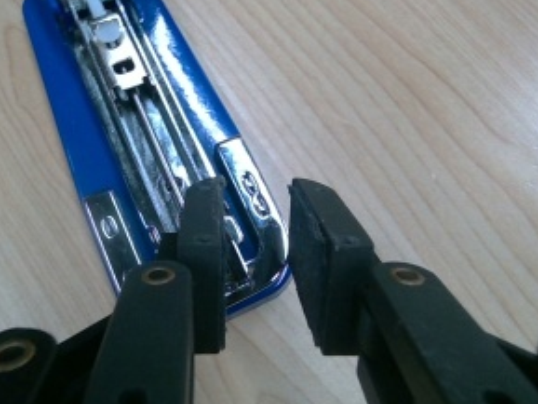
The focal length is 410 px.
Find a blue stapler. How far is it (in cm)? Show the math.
Location: (151, 140)
Endpoints: (71, 167), (223, 110)
Size in pixels = √((223 − 71)² + (167 − 110)²) = 162 px
True size ≈ 5.4 cm
Distance from the camera = focal length × true size ÷ size in pixels = 410 × 5.4 ÷ 162 = 13.7 cm
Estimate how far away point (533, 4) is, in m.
0.169
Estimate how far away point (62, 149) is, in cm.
13.9
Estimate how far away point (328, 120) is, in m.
0.150
